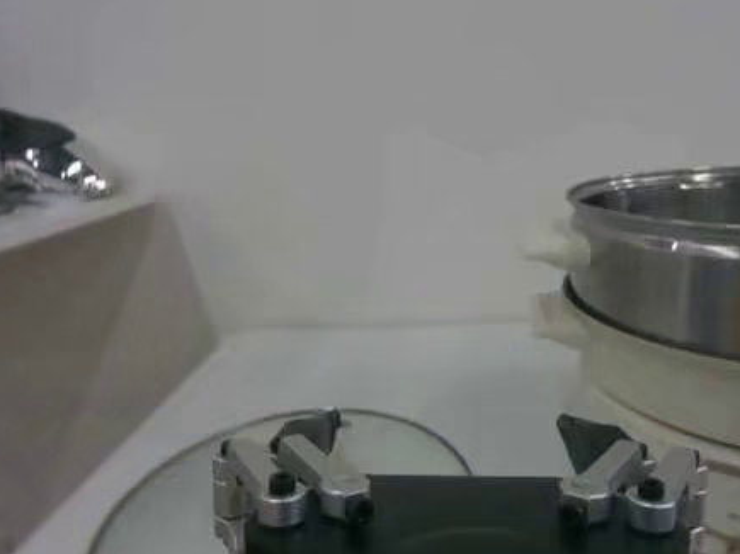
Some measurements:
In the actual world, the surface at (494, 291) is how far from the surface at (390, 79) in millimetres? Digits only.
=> 313
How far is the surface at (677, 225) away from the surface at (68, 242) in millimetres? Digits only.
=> 819
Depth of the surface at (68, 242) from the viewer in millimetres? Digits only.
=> 847
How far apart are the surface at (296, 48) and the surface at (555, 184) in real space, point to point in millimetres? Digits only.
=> 376
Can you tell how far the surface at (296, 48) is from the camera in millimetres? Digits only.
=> 731
